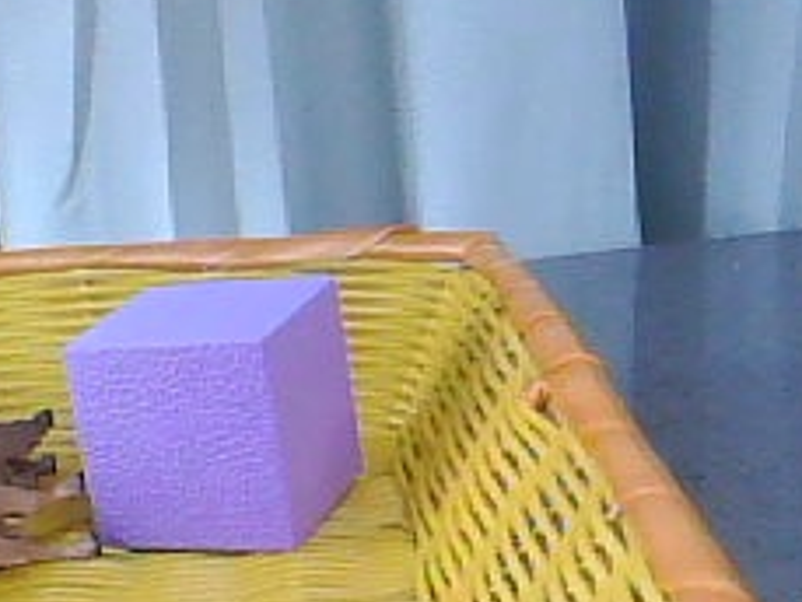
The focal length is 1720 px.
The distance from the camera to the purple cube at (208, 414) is 45.1 cm.
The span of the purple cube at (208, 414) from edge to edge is 8.2 cm.
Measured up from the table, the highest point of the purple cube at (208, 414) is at 6.8 cm.
